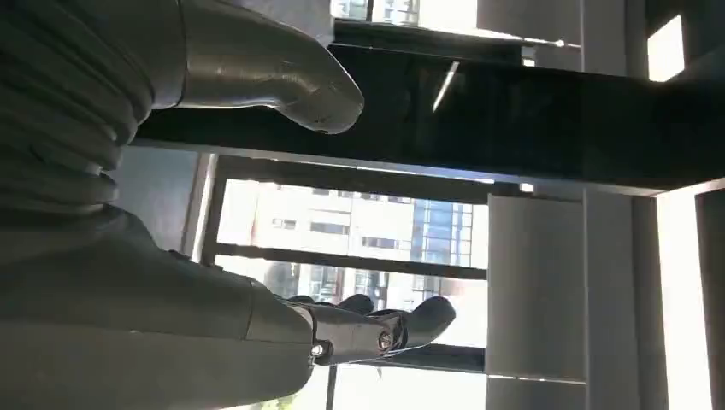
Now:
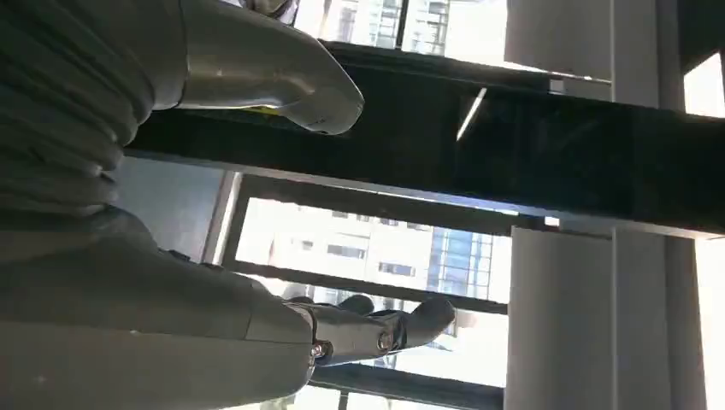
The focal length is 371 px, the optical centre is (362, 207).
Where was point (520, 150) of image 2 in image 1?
[491, 121]
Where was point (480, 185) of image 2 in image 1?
[454, 157]
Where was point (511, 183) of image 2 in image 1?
[483, 153]
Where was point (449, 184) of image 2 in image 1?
[424, 157]
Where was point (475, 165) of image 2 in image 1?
[449, 137]
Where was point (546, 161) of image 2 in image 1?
[516, 130]
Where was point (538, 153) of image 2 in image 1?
[508, 123]
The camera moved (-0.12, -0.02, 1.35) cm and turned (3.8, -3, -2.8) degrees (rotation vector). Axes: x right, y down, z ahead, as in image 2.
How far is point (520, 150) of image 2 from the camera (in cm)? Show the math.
Match in image 1: (491, 121)
Lens distortion: small
Without the rotation = (491, 121) rotated by (-3.8, 3, 2.8) degrees = (515, 152)
Shift in x = 515 - 520 = -5 px, too small to triangulate
Depth ~ 45.7 cm
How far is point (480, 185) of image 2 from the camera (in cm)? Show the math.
Match in image 1: (454, 157)
Lens distortion: small
Without the rotation = (454, 157) rotated by (-3.8, 3, 2.8) degrees = (476, 186)
Shift in x = 476 - 480 = -4 px, too small to triangulate
Depth ~ 44.8 cm
